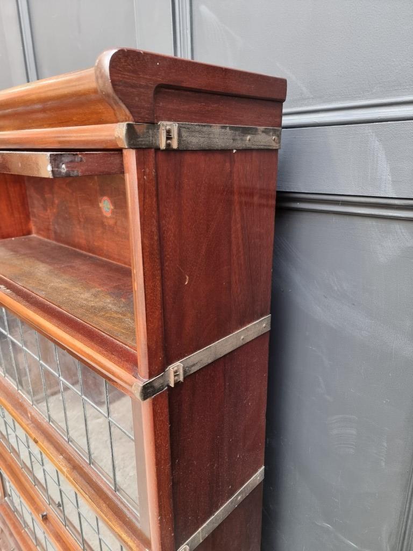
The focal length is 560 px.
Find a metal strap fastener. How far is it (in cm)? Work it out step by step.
Pixel: (197, 136)
Edge pixels: (117, 134), (280, 138)
Apparent span = √((280 − 117)² + (138 − 134)²) = 163 px
True span ≈ 24.0 cm
Distance from the camera = focal length × true span / apparent span = 560 × 24.0 / 163 = 82.5 cm
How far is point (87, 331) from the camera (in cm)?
95.1
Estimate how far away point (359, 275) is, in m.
1.035
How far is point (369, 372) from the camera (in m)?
1.062
